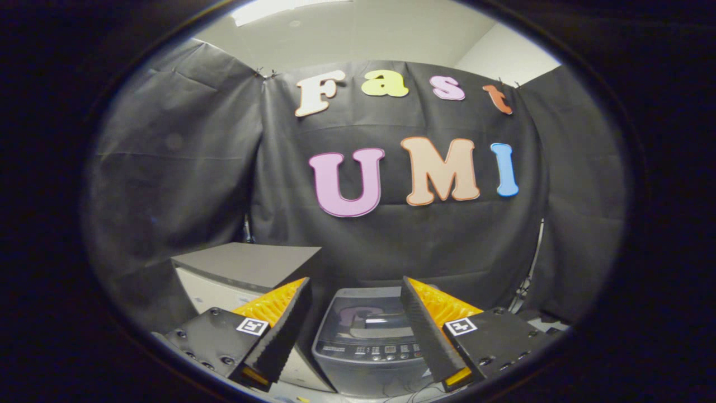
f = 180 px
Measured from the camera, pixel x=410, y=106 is 67.0 centimetres away.
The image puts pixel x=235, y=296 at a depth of 24.7 centimetres.
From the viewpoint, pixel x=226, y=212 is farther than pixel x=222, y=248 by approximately 12.7 centimetres.
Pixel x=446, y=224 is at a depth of 67.5 centimetres.
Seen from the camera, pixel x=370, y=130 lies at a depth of 68.1 centimetres.
